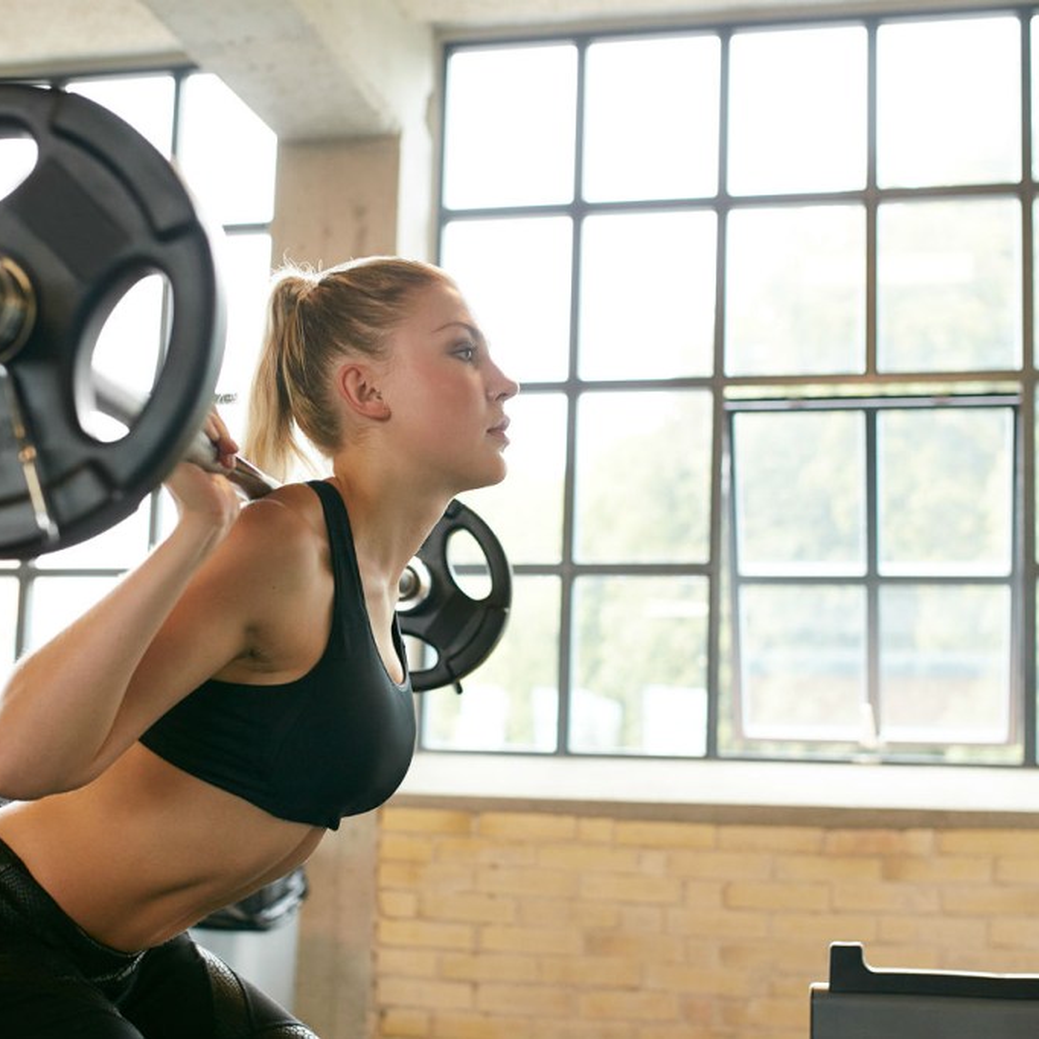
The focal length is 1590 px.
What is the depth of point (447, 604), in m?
2.73
